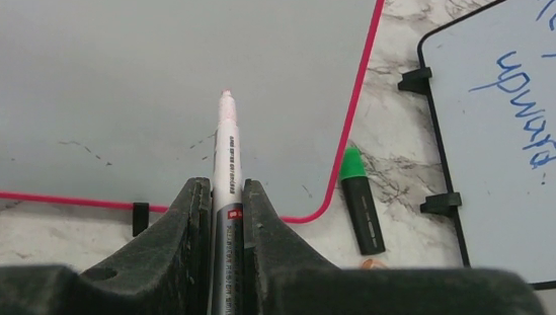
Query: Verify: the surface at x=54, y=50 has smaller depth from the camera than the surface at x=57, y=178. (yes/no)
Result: yes
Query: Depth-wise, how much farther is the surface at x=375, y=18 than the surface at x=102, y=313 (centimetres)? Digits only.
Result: 27.4
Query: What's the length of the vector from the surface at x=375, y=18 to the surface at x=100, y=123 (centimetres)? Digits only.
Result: 21.5
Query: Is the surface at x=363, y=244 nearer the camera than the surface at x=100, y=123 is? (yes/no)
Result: no
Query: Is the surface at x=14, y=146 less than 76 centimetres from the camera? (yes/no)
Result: yes
